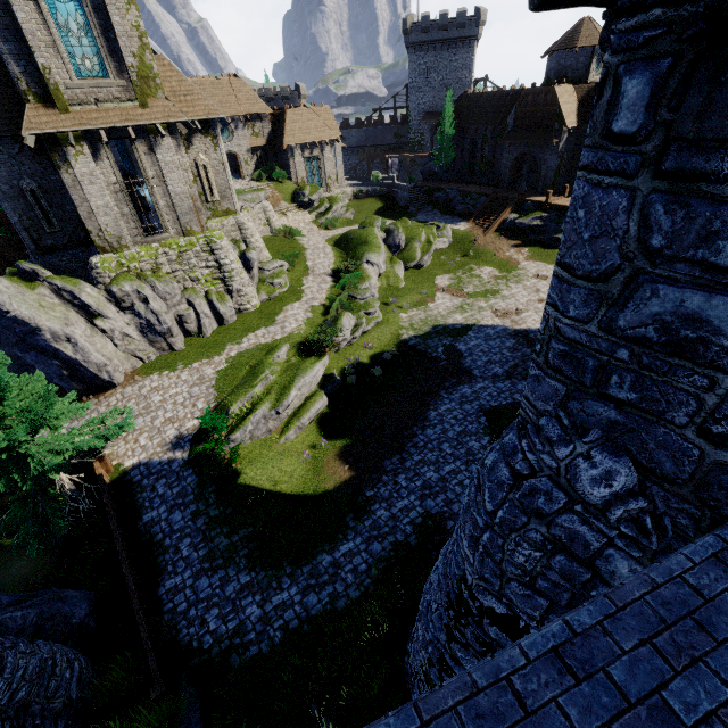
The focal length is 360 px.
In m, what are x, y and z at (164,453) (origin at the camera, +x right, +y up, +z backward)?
(-8.77, -3.92, -15.99)

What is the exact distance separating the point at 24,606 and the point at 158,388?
10057 millimetres

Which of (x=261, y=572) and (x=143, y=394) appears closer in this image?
(x=261, y=572)

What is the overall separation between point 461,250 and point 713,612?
36.2 meters

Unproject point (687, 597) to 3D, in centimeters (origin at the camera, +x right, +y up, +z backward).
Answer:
(225, -162, -253)

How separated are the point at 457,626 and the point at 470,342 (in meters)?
19.0

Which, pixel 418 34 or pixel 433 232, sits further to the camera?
pixel 418 34

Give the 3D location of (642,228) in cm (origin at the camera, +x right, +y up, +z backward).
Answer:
(209, 102, -274)

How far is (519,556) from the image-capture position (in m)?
4.46

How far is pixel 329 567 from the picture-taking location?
1310 cm

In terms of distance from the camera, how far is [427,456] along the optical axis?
54.6 ft

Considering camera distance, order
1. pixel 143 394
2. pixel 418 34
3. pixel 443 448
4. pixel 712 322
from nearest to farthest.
pixel 712 322 < pixel 443 448 < pixel 143 394 < pixel 418 34

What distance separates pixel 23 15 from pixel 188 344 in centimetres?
1491

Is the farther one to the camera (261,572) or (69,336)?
(69,336)

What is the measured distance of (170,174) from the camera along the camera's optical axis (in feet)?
65.2

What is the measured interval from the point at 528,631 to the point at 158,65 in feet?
97.9

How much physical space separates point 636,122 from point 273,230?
3474 centimetres

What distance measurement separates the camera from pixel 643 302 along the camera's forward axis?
2.93 m

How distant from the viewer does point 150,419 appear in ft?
57.0

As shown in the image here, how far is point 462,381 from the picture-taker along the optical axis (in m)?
20.9

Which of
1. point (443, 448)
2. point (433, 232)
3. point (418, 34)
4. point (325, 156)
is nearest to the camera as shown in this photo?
point (443, 448)

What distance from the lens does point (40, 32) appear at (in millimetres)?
15258

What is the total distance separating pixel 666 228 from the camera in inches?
103
